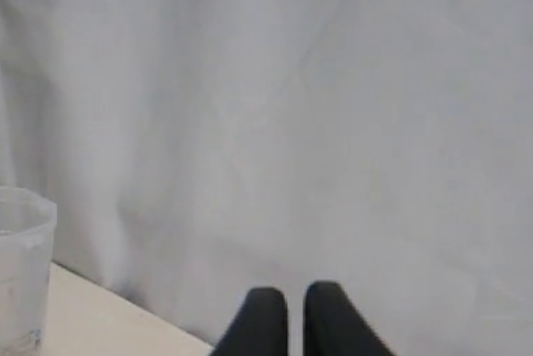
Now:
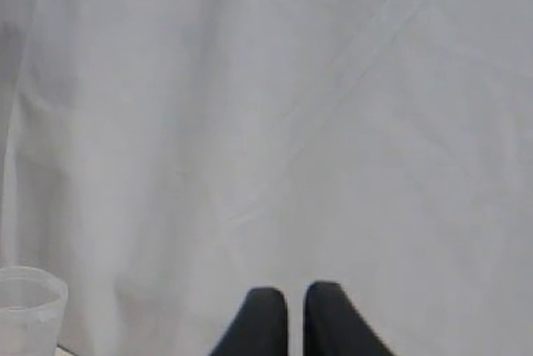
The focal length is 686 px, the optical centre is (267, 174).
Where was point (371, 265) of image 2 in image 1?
[396, 174]
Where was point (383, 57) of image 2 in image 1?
out of view
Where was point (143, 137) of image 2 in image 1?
[134, 37]
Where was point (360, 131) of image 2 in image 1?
[381, 19]
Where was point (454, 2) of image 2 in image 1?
out of view
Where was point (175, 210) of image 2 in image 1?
[175, 118]
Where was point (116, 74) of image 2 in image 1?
out of view
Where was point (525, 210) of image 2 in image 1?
out of view
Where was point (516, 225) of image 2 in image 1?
out of view
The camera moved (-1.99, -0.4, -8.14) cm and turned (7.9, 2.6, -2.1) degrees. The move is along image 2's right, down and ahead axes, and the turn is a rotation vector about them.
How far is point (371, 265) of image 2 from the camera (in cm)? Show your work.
Same point in image 1: (396, 174)
Lens distortion: small
With the camera's turn undone = (396, 174) rotated by (-7.9, -2.6, 2.1) degrees = (363, 273)
Parallax in x = 363 − 371 = -8 px, too small to triangulate
Depth ≈ 67.6 cm
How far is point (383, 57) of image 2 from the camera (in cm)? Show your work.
Same point in image 1: out of view, so can't triangulate
Depth ≈ 64.9 cm
